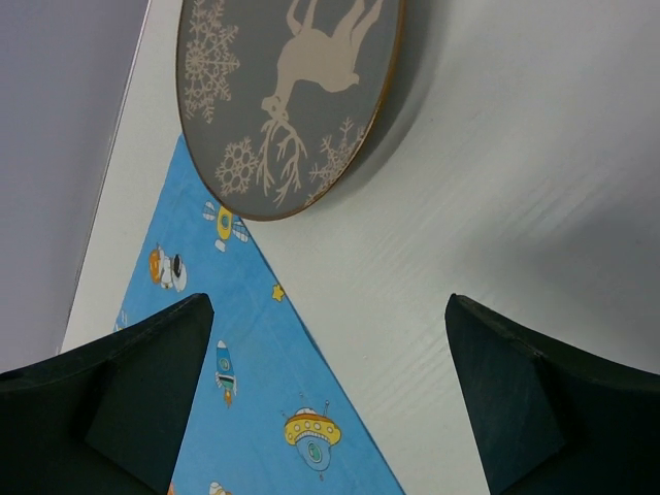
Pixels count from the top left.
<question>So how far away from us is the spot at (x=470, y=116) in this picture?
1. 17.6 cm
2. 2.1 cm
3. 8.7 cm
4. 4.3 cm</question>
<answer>1. 17.6 cm</answer>
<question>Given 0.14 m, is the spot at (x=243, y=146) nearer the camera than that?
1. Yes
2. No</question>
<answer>2. No</answer>
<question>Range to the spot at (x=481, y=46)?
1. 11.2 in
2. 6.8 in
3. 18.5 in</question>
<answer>2. 6.8 in</answer>
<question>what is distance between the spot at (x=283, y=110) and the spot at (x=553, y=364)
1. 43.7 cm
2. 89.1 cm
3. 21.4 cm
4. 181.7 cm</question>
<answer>3. 21.4 cm</answer>
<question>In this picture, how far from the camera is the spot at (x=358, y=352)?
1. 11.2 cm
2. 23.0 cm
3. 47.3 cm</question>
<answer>2. 23.0 cm</answer>
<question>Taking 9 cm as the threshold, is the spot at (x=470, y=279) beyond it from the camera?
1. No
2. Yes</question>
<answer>2. Yes</answer>
